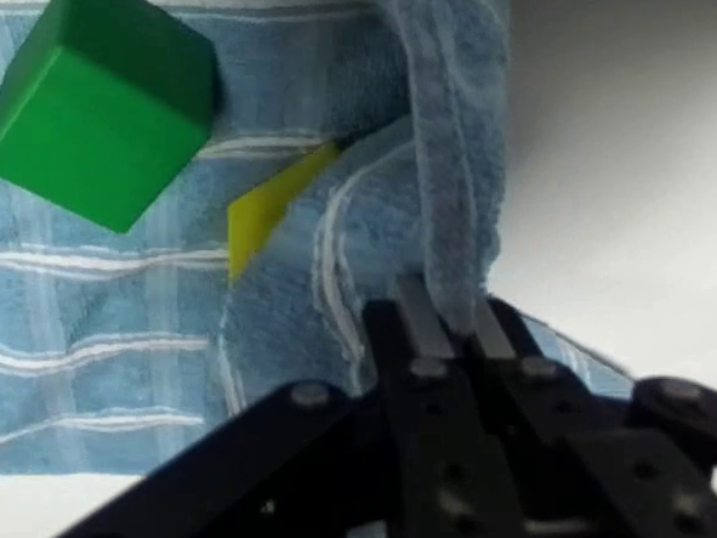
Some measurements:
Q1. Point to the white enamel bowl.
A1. no white enamel bowl visible

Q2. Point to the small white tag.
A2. not in frame

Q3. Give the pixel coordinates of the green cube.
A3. (102, 98)

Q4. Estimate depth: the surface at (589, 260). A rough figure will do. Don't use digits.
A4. three hundred sixty-five millimetres

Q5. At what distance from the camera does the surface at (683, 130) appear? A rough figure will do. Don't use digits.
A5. three hundred eighteen millimetres

